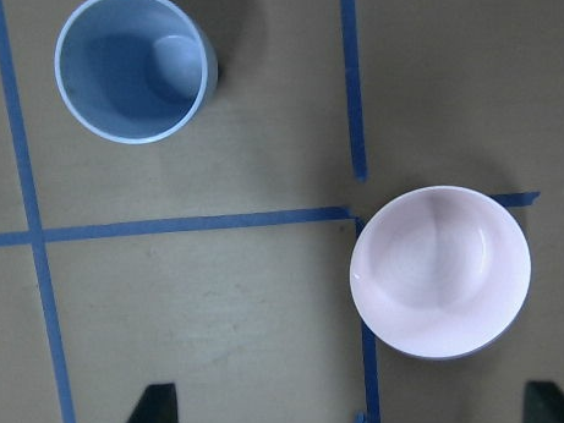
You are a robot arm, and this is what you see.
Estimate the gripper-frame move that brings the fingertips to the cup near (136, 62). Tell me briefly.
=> 130mm to the left, 117mm up and 237mm forward to reach the cup near (136, 62).
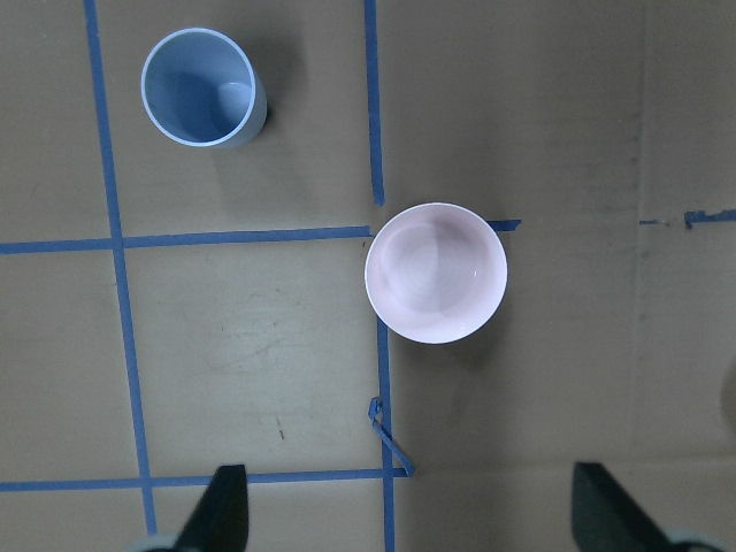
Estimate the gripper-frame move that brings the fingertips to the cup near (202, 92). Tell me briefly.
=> 155mm to the left, 183mm up and 310mm forward to reach the cup near (202, 92).
